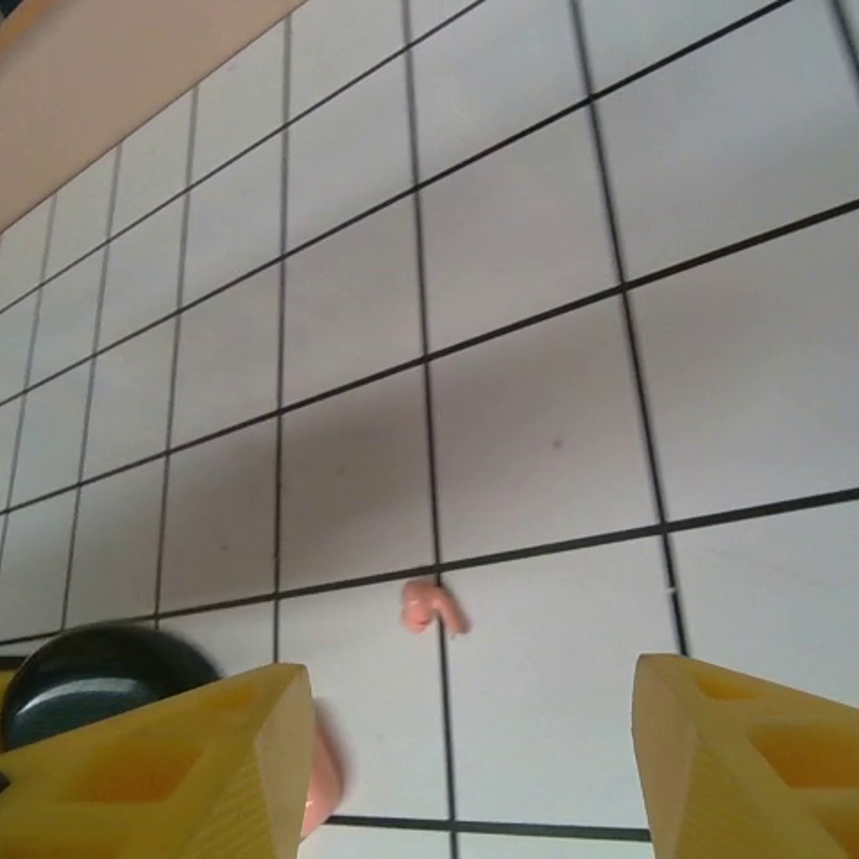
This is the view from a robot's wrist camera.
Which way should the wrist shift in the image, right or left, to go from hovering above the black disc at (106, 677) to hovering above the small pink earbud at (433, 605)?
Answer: Right
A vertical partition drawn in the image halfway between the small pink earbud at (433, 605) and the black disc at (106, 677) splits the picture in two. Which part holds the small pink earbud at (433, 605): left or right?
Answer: Right
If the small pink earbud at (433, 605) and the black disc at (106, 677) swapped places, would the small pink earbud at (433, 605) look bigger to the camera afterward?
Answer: Yes
